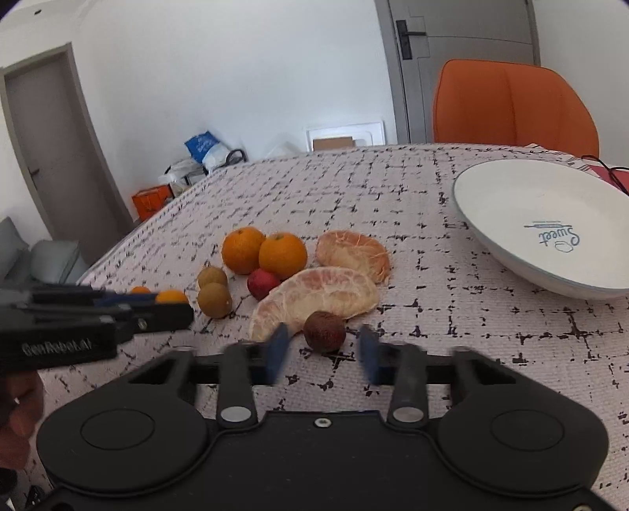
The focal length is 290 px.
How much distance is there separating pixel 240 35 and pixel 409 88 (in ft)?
3.519

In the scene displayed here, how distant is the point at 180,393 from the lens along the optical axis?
64 mm

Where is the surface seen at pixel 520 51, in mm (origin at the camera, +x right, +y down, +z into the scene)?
(1065, -1119, 1002)

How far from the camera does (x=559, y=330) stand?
0.136 meters

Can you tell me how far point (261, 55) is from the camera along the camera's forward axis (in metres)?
1.435

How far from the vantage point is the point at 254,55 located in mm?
1441

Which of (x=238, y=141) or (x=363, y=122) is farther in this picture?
(x=238, y=141)

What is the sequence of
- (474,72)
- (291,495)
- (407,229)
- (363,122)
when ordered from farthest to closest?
1. (363,122)
2. (474,72)
3. (407,229)
4. (291,495)

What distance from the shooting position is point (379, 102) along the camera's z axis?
1468 mm

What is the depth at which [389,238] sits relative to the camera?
9.88 inches

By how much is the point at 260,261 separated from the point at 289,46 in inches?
66.52

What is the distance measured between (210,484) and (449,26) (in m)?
1.761

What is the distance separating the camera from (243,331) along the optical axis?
19.5cm

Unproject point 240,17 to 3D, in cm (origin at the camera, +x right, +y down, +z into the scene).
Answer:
(-50.7, -147.4, 128.6)

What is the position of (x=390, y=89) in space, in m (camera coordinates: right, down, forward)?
(0.373, -0.937, 1.402)

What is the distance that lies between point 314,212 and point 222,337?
6.57 inches

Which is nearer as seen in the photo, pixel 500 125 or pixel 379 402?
pixel 379 402

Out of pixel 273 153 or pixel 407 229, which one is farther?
pixel 273 153

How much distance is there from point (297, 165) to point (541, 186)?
14.12 inches

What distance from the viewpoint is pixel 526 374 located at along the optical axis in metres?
0.124

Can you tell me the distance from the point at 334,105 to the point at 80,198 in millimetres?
2221

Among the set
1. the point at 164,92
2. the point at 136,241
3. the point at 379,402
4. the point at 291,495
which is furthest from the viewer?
the point at 164,92

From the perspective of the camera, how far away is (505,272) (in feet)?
0.615
